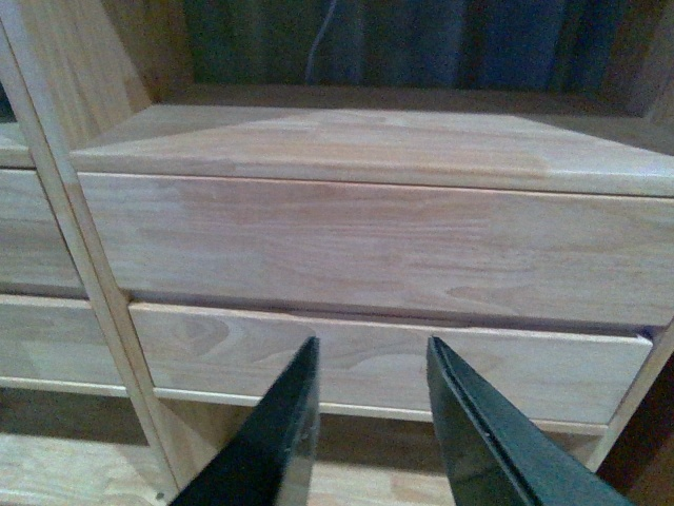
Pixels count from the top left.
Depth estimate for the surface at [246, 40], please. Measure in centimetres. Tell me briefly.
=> The depth of the surface at [246, 40] is 66.6 cm.
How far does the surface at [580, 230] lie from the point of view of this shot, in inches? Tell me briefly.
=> The depth of the surface at [580, 230] is 13.7 in.
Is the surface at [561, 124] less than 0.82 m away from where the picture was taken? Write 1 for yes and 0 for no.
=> 1
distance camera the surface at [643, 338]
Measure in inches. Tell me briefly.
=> Relative to the camera, the surface at [643, 338] sits at a depth of 16.4 in.
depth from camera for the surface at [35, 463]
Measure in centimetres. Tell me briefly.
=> The depth of the surface at [35, 463] is 81.4 cm.
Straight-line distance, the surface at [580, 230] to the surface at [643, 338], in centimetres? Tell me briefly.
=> Between the surface at [580, 230] and the surface at [643, 338], the distance is 16.3 cm.
